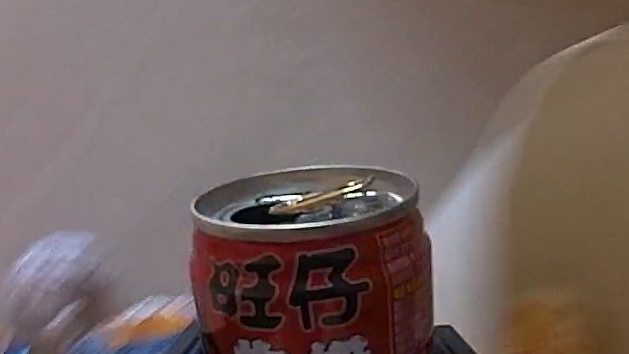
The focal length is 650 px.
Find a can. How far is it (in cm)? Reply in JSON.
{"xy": [310, 273], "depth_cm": 11.2}
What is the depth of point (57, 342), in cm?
39.5
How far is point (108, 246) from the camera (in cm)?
43.9
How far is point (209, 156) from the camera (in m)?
0.48
